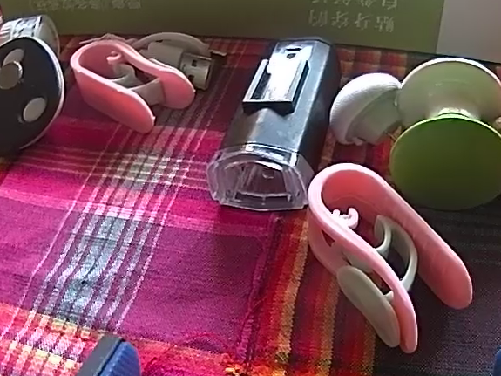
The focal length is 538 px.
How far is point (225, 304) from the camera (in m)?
0.13
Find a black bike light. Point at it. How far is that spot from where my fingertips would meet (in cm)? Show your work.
Where the fingertips would meet: pixel (316, 353), depth ≈ 12.9 cm
Black bike light: pixel (277, 131), depth ≈ 14.6 cm
Ahead = object depth - fingertip depth = 14.6 - 12.9 = 1.7 cm
Right of the fingertips ≈ -1.0 cm
Down from the fingertips ≈ -5.7 cm
Straight-line distance = √(ahead² + right² + down²) = √(1.7² + (-1.0)² + (-5.7)²) = 6.0 cm
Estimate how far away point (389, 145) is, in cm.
17.0
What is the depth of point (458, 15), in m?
0.19
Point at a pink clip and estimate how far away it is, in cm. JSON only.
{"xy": [119, 79], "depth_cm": 18.0}
